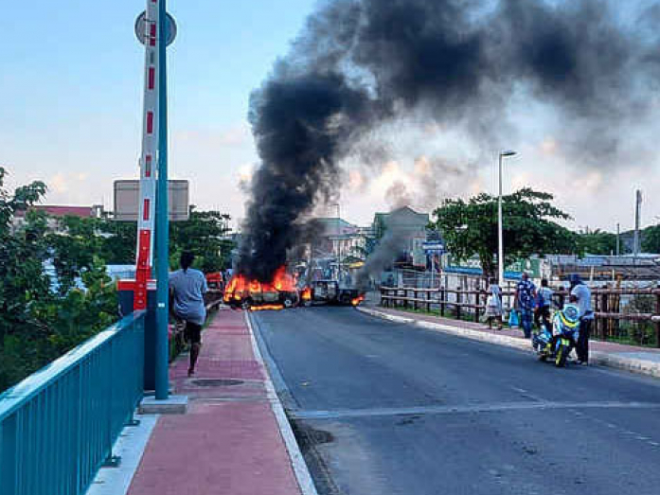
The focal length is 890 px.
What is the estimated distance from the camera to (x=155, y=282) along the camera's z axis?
9425mm

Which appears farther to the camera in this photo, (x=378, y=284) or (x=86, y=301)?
(x=378, y=284)

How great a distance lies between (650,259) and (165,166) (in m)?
40.8

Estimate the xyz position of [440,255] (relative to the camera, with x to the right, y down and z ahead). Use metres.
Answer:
(5.20, 0.36, 41.43)

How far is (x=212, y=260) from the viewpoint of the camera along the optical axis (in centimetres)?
4928

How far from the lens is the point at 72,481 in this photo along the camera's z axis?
15.3ft

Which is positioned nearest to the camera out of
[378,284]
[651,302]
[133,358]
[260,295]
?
[133,358]

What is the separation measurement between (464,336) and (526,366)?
8.77 meters

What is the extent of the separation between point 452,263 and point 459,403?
46831 mm

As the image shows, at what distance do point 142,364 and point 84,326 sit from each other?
433 cm

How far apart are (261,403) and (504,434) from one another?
2.81m

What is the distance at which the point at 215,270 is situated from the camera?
5015cm

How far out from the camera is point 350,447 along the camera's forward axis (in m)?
7.66

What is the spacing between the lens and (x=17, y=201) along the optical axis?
11.1 meters

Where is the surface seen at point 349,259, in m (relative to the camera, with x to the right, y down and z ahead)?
(1.77, 1.09, 78.42)

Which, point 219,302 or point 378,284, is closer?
point 219,302

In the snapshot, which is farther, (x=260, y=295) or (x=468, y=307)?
(x=260, y=295)

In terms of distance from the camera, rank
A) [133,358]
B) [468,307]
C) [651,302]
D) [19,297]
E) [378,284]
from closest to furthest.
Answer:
[133,358]
[19,297]
[651,302]
[468,307]
[378,284]

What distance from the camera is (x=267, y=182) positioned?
146 ft

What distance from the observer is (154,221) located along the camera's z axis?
9.60m

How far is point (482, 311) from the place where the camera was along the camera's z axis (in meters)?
28.7

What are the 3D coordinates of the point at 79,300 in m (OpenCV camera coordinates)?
(-3.53, 0.75, 12.56)

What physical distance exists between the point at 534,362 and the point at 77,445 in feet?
35.9
